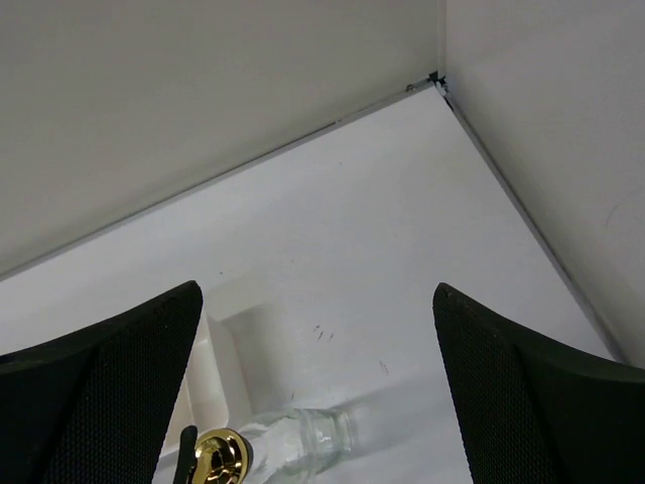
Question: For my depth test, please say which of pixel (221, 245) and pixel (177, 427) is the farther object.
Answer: pixel (221, 245)

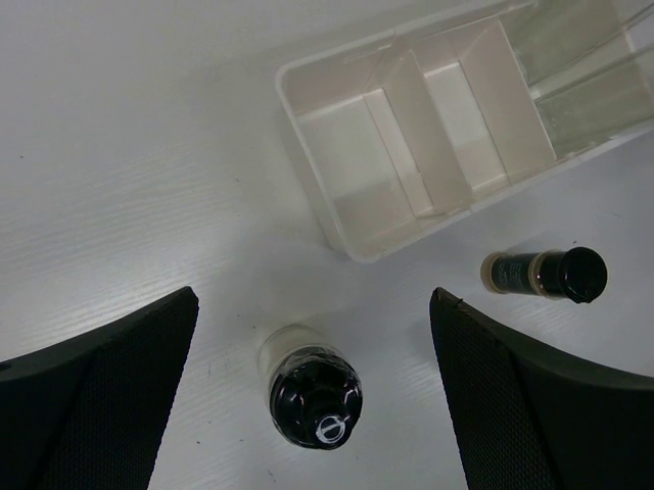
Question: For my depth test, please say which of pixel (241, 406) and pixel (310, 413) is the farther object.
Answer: pixel (241, 406)

